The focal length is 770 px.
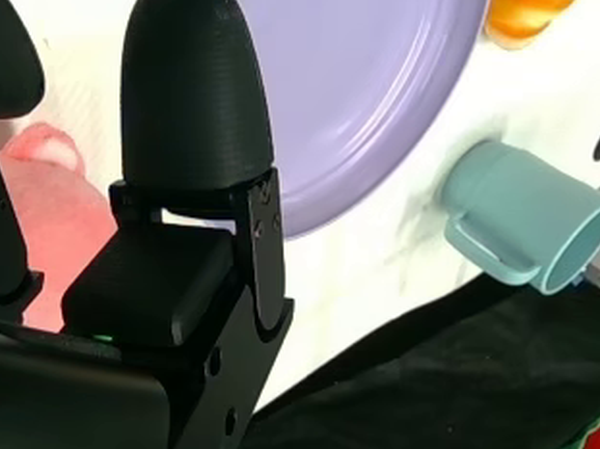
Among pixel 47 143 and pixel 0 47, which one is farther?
pixel 47 143

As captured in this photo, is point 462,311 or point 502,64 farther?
point 462,311

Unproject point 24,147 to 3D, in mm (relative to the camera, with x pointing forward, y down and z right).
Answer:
(247, -26, -93)

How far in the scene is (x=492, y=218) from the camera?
0.529 meters

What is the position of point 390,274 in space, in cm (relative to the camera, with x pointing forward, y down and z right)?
(58.2, 3.7, 6.5)

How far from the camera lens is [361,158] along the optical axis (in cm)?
43.1

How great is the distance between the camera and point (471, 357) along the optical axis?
1.091 meters

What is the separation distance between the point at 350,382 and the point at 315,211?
654 mm

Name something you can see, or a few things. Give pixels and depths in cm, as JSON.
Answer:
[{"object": "plate", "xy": [377, 12], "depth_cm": 37.7}, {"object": "doll", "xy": [39, 157], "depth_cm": 24.8}]

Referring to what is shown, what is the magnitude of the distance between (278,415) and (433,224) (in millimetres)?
485

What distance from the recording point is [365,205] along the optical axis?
0.490 meters

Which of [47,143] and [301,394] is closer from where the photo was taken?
[47,143]

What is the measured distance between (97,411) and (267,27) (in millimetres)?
271

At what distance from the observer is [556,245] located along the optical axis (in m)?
0.501

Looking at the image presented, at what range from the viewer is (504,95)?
0.539m

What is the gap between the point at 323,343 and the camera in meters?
0.572

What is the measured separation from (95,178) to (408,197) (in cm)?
26.8

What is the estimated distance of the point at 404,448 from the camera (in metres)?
0.982
